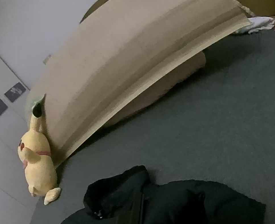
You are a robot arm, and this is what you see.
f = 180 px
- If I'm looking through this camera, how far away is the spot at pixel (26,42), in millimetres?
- 1589mm
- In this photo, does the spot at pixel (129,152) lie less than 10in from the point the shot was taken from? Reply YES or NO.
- NO
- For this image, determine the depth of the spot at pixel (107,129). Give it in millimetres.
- 695mm
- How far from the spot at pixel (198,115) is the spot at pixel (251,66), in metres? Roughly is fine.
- 0.22m
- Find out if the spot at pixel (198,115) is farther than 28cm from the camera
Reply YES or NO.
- YES
